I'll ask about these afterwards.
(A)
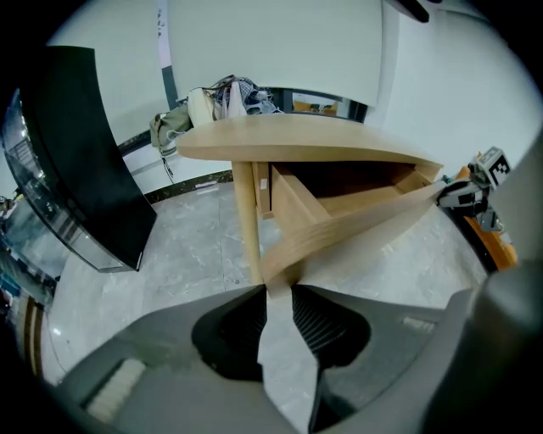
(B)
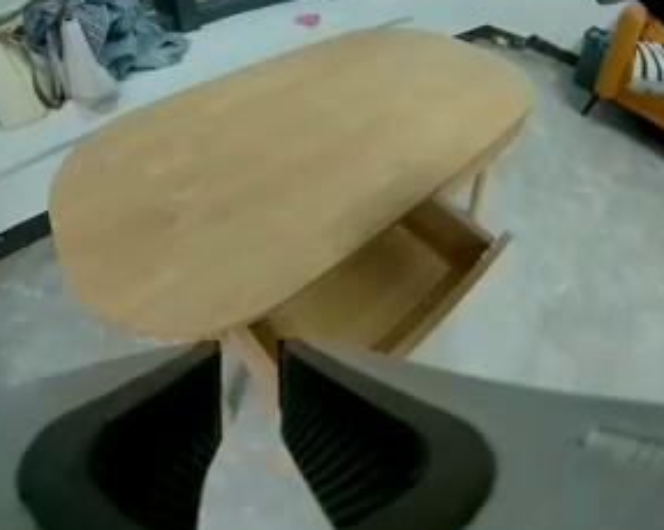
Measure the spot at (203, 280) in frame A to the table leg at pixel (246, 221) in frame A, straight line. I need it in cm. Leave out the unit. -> 36.5
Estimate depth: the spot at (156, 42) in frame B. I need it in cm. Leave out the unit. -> 73.0
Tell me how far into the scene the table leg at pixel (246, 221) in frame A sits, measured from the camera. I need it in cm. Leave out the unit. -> 24.8
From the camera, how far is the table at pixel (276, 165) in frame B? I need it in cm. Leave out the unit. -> 48.4
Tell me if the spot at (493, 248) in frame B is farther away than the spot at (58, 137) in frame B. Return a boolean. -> False
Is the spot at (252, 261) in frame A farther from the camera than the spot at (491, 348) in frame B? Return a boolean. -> False
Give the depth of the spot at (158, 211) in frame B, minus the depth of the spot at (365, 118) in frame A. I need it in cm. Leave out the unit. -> -53.8
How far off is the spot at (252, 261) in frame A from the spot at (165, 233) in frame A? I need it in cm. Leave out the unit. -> 59.0
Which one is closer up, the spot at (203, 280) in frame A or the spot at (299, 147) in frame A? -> spot at (299, 147) in frame A
